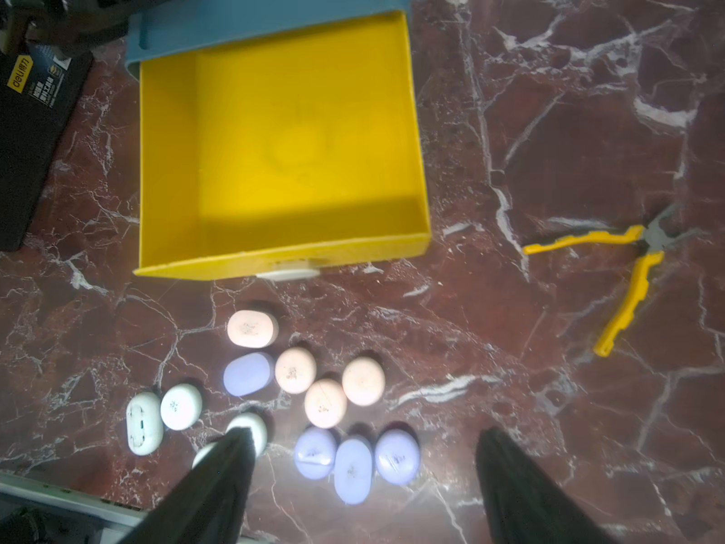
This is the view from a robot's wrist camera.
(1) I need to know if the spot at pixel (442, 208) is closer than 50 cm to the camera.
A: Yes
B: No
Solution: A
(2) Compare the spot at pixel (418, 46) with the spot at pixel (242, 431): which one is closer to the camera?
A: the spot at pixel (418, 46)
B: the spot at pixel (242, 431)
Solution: B
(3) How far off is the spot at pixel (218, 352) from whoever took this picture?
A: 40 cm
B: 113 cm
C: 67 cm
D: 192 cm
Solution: A
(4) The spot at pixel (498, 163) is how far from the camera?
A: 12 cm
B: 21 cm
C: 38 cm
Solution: C
